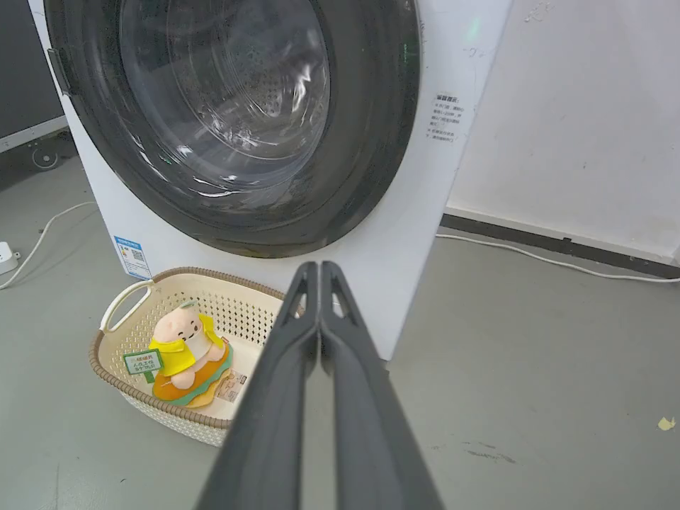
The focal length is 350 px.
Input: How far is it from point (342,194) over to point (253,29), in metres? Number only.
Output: 0.235
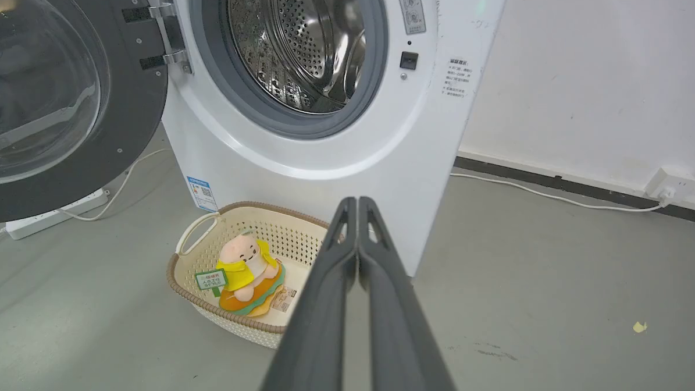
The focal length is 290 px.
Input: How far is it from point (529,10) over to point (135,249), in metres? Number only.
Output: 1.174
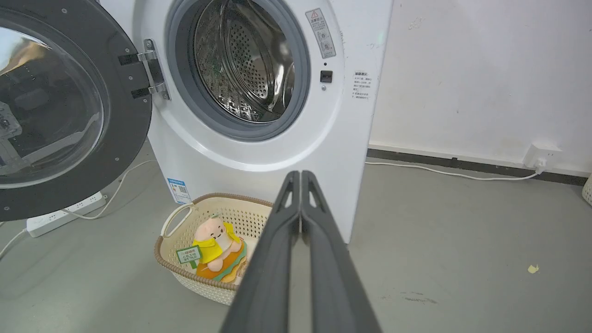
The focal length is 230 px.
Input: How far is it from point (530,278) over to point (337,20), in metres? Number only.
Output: 0.804
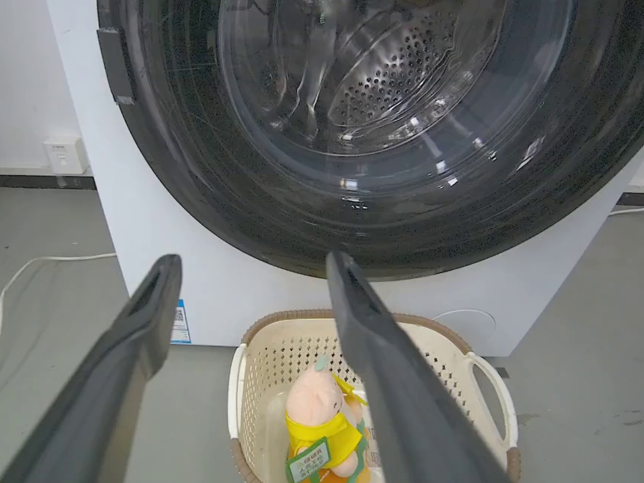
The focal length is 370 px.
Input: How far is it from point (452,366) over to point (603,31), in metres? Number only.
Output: 0.393
